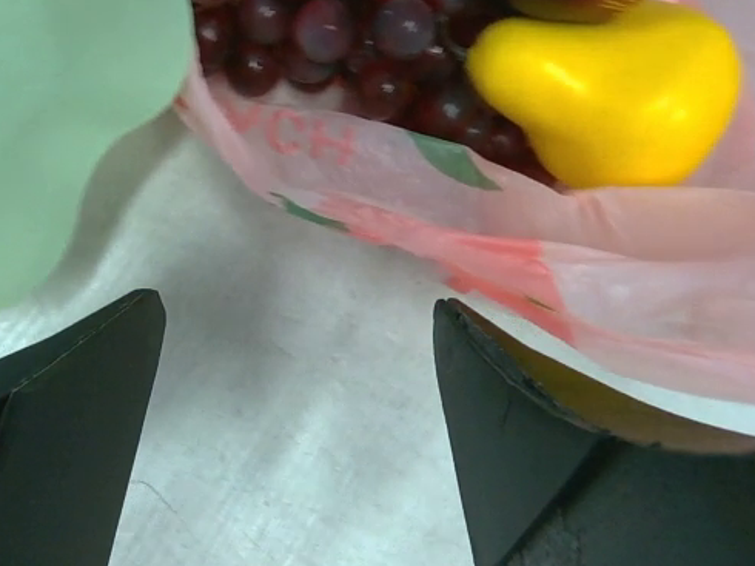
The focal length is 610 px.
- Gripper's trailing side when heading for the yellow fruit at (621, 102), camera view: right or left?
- left
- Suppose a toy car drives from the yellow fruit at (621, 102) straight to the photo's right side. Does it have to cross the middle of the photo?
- no
